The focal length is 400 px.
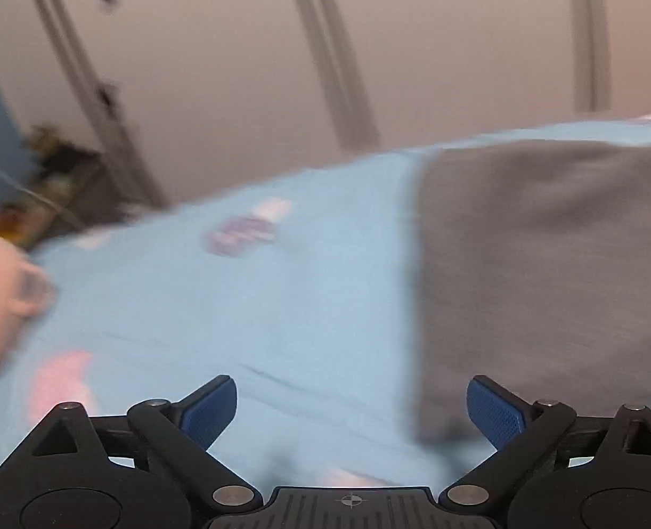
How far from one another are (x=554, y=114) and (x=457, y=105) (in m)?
0.38

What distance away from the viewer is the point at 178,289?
1.500 ft

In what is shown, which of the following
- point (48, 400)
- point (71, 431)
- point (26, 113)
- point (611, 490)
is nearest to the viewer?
point (611, 490)

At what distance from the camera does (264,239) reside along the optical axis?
0.47 m

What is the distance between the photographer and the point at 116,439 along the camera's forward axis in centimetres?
8.1

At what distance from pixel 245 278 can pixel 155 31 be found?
1.12 metres

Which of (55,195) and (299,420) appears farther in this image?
(55,195)

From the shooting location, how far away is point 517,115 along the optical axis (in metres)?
1.23

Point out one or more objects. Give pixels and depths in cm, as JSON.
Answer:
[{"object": "pants", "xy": [589, 262], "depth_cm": 24.9}, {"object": "sheet", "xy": [253, 316], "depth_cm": 38.4}]

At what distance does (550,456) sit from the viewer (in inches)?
2.65

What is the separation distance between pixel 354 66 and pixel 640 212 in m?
1.12

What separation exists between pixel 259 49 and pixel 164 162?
581mm

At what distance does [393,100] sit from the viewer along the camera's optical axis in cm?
124.8

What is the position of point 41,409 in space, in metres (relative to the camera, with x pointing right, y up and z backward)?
(-0.347, -0.169, -0.368)

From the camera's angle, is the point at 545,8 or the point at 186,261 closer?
the point at 186,261

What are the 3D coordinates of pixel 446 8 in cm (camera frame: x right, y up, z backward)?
(35.9, 80.0, -100.8)

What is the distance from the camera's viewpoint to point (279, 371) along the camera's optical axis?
326 millimetres

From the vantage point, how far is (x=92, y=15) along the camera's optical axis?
997mm
